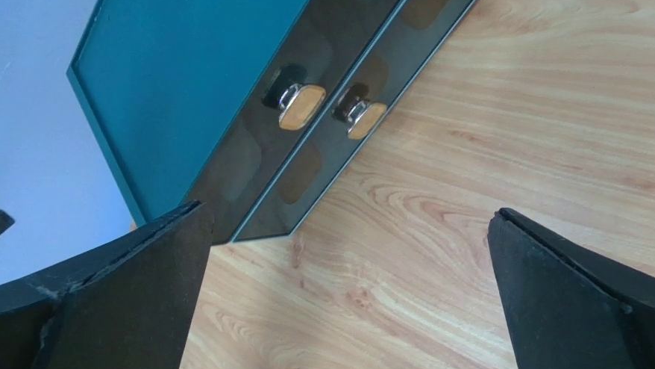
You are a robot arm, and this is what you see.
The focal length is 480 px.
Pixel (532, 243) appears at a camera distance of 11 centimetres.
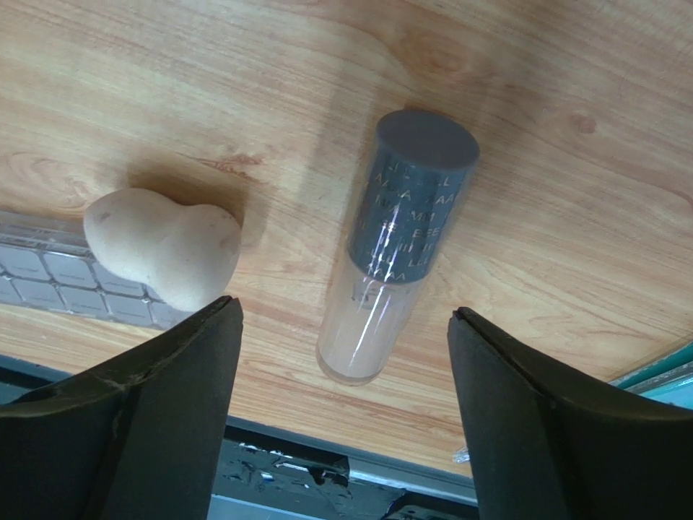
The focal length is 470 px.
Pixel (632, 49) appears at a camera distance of 12 centimetres.
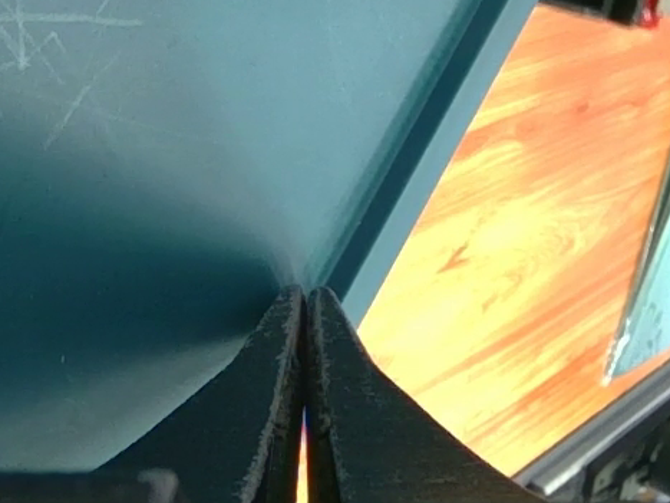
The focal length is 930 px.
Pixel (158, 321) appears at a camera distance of 13 centimetres.
